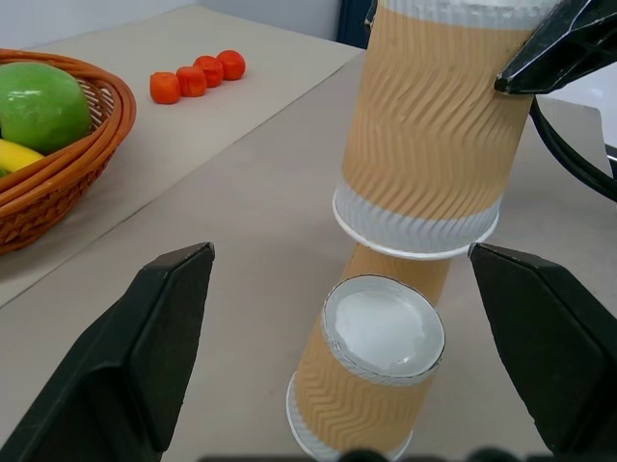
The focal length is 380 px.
1. At what distance from the camera does the spot at (417, 188) appear, in centimeters? A rough figure will do. Digits only.
14
2. what is distance of the spot at (386, 78) to the camera
(Unit: centimeters) A rough figure will do. Digits only.
13
3. Checking: how far is the spot at (246, 132) from my camera right now, in centimeters? A rough figure will do. Digits only.
44
4. Which has the larger depth value, the spot at (521, 22) or the spot at (354, 402)?
spot at (354, 402)
5. Tell me how far it is between the spot at (417, 188) and the spot at (386, 78). (Unit: centimeters) A rough figure will do. Digits only.
4
